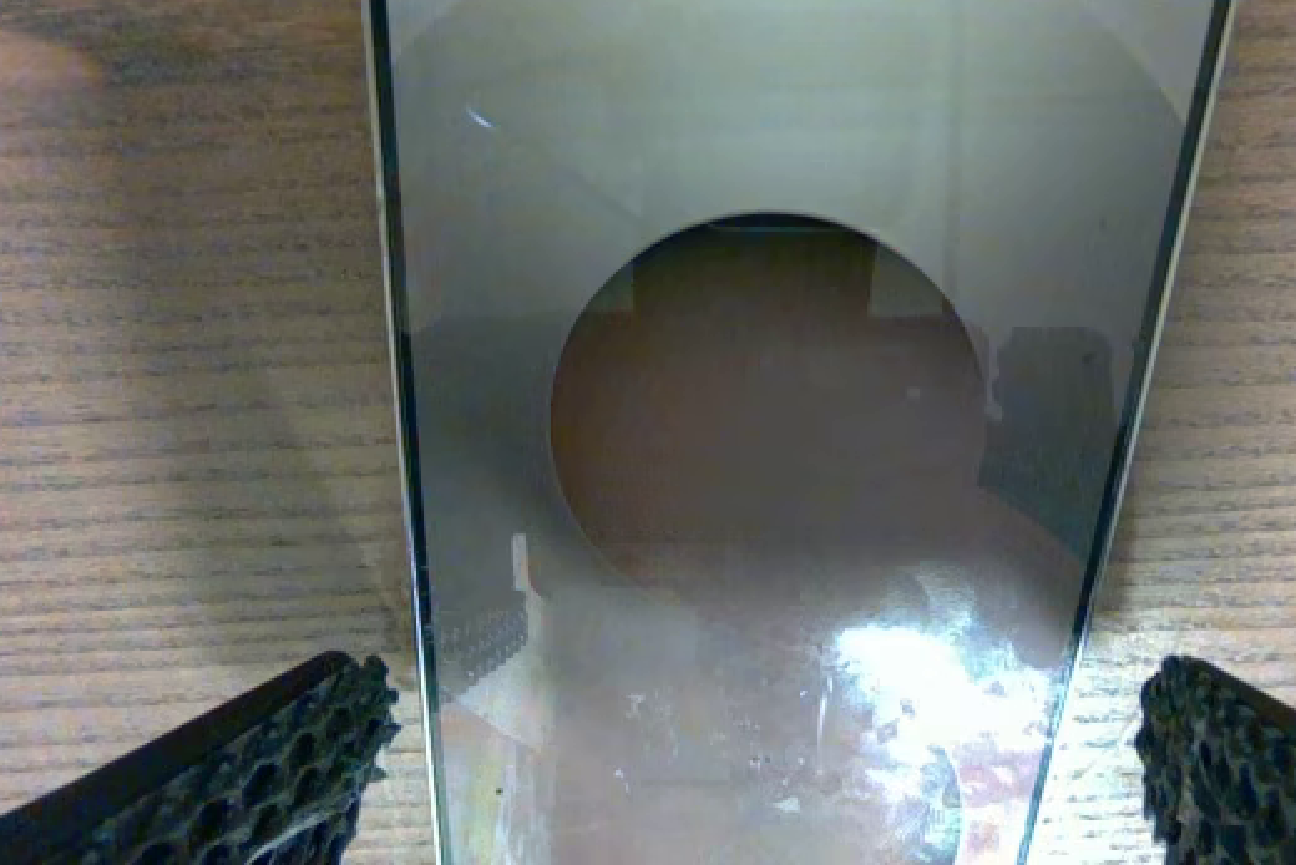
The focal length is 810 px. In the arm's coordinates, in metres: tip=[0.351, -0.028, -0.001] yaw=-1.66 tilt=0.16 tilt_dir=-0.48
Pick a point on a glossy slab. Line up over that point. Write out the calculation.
Glossy slab: at (786, 467)
Going straight down, the gripper lands at: (755, 661)
Gap right in the picture ≈ 0.004 m
Gap up in the picture ≈ 0.026 m
Picture right, in the arm's axes = (cos(yaw), sin(yaw)) = (cos(-1.66), sin(-1.66)) = (-0.089, -0.996)
Picture up, in the arm's axes = (-sin(yaw), cos(yaw)) = (0.996, -0.089)
Move = gap right * picture right + gap up * picture up = 0.004 * (-0.089, -0.996) + 0.026 * (0.996, -0.089) = (0.026, -0.006) m
Goal = tip + move = (0.351, -0.028) + (0.026, -0.006) = (0.377, -0.034) m
Distance to move = sqrt(0.026^2 + (-0.006)^2) = 0.027 m
Lined up before the move (within 0.02 m)? 0.027 >= 0.02, so no
